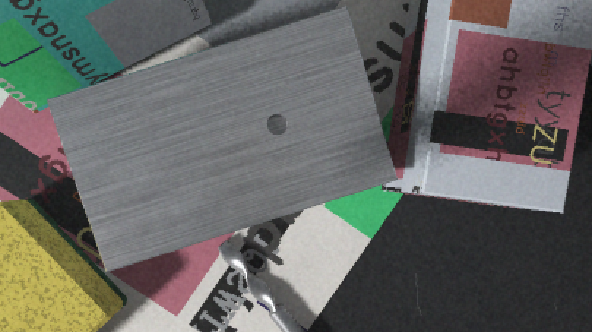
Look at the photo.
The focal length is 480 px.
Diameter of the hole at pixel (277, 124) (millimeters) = 8 mm
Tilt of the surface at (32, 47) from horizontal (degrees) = 70 degrees
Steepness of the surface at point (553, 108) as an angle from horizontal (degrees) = 0 degrees
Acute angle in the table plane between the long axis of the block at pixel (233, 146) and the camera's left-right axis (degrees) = 17 degrees
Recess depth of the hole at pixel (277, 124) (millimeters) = 6 mm
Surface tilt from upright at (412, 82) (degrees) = 0 degrees
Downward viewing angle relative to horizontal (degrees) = 85 degrees
